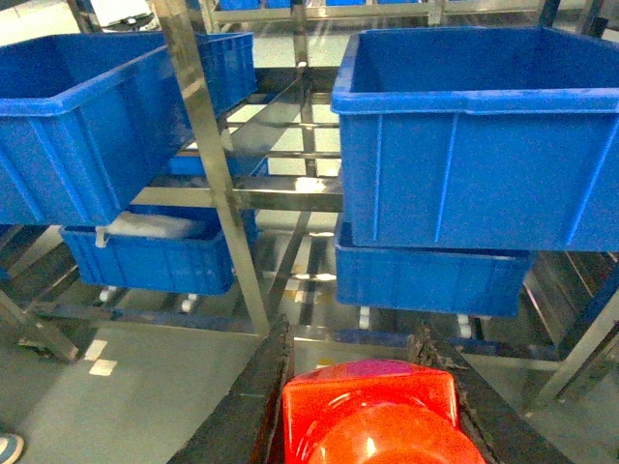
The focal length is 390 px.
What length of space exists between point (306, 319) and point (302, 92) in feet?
2.199

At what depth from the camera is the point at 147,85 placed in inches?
23.10

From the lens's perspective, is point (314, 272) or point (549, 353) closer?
point (549, 353)

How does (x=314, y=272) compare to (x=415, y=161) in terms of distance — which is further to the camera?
(x=314, y=272)

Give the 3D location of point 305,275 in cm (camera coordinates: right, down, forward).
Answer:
(-3.2, 9.7, 113.6)

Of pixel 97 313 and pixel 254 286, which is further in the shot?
pixel 97 313

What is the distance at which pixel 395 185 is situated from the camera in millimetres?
395

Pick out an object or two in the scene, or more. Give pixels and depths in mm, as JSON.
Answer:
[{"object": "red block", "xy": [373, 410], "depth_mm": 66}]

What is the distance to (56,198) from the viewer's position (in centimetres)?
49.3

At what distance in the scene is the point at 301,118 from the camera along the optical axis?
1.093 meters

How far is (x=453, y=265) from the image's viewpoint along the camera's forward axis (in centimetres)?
84.0

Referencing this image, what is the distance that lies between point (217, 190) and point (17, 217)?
265 millimetres

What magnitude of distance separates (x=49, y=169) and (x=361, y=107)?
0.379m

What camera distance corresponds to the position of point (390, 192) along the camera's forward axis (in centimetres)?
40.1

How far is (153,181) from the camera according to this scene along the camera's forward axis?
24.98 inches

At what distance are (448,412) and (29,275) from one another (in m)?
1.233

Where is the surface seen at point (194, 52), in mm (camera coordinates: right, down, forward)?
(-144, -227, 462)

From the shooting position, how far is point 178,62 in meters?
0.470
